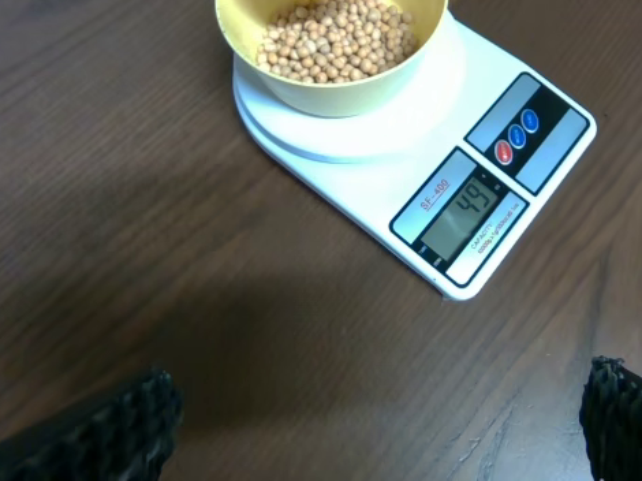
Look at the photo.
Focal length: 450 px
Up or down relative to the camera picture to get the arm pointing at the bowl at (242, 18)? Up.
0.29 m forward along the gripper axis — would that still leave it short of the scale at (443, 167)? Nope.
Along the approach vector, what's the offset from the TCP to the display at (452, 228)? 0.156 m.
Relative to my fingertips, how far to the side is the display at (452, 228)? Right by 0.039 m.
